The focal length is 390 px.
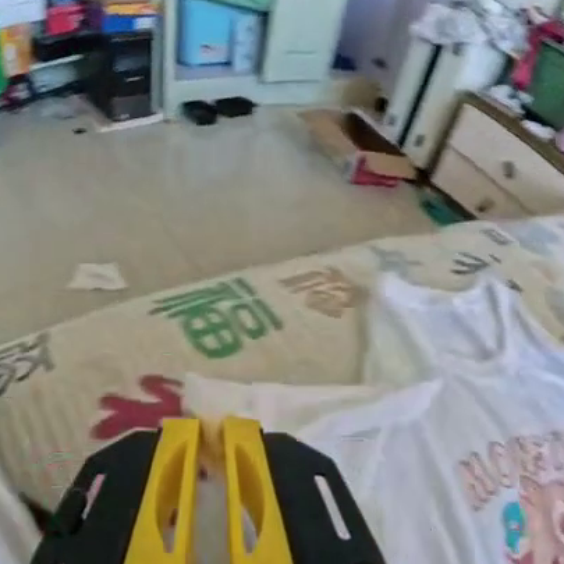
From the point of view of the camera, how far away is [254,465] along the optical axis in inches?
3.57

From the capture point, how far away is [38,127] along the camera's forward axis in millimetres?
1832

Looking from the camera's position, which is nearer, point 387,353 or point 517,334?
point 387,353

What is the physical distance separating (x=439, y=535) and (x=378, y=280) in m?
0.317

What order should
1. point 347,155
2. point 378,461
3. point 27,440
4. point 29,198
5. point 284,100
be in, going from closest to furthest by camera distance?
point 27,440 < point 378,461 < point 29,198 < point 347,155 < point 284,100

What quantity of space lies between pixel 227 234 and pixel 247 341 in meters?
1.052

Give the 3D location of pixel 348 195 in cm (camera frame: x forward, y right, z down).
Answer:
(178.7, 30.0, -39.3)

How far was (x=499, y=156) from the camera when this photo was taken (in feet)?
4.948

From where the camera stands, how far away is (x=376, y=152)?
185.9cm

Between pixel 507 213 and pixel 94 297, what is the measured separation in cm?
160.1

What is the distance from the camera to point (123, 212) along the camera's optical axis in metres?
1.403

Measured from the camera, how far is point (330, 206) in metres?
1.687

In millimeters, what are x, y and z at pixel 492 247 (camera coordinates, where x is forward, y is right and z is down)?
(708, 394, -86)

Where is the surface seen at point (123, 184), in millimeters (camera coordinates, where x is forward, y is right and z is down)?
(1533, -622, -427)

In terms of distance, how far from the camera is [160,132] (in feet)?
6.239

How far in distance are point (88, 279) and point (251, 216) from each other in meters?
0.651

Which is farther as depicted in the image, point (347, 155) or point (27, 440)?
point (347, 155)

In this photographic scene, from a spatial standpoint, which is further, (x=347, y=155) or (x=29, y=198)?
(x=347, y=155)

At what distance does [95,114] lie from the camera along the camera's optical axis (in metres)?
1.932

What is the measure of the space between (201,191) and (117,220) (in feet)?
1.203

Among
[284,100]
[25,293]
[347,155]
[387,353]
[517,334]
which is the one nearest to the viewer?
[387,353]

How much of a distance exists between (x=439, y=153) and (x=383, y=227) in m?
0.539

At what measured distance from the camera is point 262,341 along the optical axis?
1.308ft
